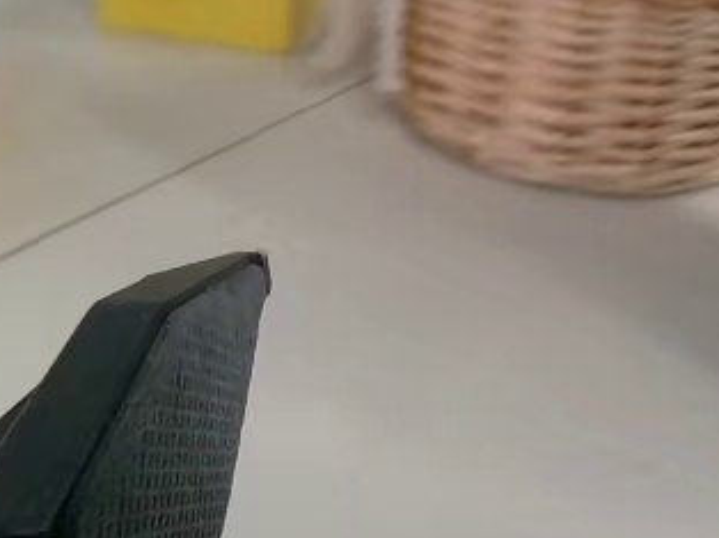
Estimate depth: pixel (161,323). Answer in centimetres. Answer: 7.8 centimetres
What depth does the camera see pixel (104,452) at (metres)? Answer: 0.067 metres
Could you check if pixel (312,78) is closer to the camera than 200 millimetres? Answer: nope
